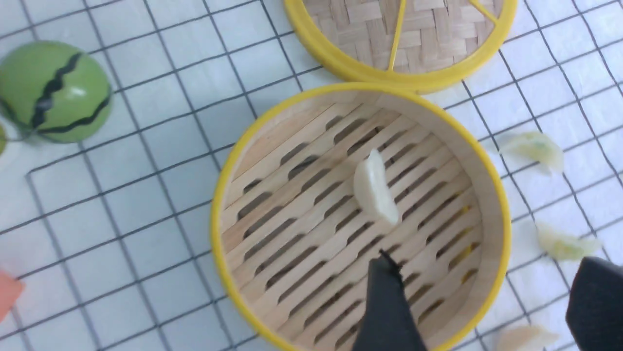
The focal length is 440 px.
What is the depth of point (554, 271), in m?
0.41
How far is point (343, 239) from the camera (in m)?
0.35
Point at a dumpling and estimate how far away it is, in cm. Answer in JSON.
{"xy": [374, 194], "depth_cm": 32.9}
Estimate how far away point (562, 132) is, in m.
0.44
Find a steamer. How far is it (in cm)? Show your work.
Location: (217, 220)
Edge pixels: (210, 216), (510, 216)
Size in pixels = 510 − 210 = 300 px
Physical size ≈ 22.2 cm
Depth = focal length × physical size / size in pixels = 440 × 22.2 / 300 = 32.6 cm
